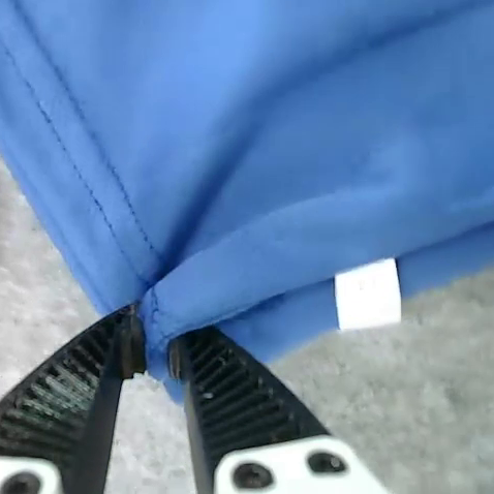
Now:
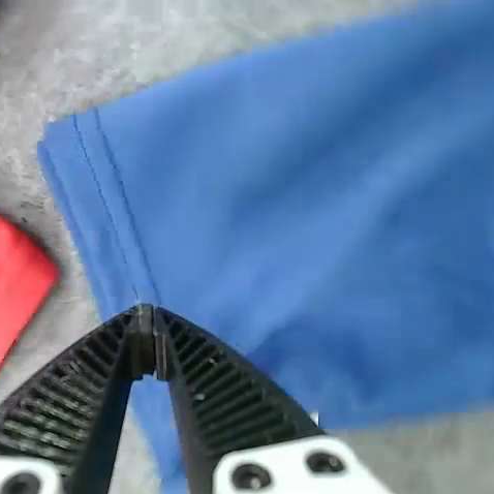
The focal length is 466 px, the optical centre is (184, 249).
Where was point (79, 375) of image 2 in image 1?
on the gripper
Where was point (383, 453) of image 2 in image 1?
out of view
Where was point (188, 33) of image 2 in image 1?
out of view
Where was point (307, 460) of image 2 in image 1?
on the gripper
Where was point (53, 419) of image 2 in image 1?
on the gripper
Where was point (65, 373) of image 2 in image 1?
on the gripper
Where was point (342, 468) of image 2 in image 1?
on the gripper
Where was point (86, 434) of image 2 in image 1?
on the gripper
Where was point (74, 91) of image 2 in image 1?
out of view
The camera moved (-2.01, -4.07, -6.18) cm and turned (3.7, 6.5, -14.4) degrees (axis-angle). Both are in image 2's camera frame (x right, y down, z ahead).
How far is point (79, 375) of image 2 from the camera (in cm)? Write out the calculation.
Match in image 1: it moves with the camera, so can't triangulate
Depth by eye ~ 9.8 cm
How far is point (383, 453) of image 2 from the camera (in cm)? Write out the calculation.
Match in image 1: out of view, so can't triangulate
Depth by eye ~ 19.2 cm
